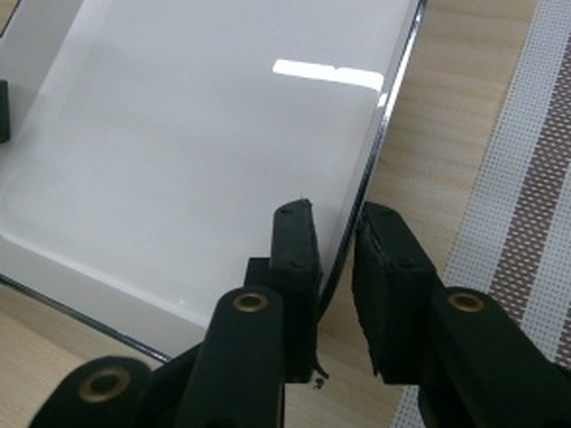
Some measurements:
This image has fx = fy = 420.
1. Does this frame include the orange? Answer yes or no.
no
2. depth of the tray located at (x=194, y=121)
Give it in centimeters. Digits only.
13.8
